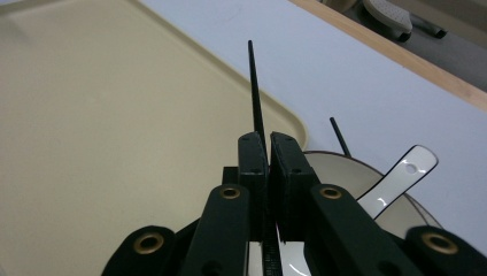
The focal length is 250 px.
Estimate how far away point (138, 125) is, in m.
0.236
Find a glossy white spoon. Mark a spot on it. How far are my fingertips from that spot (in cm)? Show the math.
Where the fingertips would meet: at (262, 157), depth ≈ 11.2 cm
Glossy white spoon: at (418, 161), depth ≈ 15.5 cm
Ahead = object depth - fingertip depth = 15.5 - 11.2 = 4.3 cm
Right of the fingertips ≈ 10.1 cm
Down from the fingertips ≈ 0.6 cm
Straight-line distance = √(ahead² + right² + down²) = √(4.3² + 10.1² + 0.6²) = 11.0 cm
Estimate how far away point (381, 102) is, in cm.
30.8
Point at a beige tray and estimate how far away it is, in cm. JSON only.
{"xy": [125, 109], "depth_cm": 24.5}
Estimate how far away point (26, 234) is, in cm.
17.2
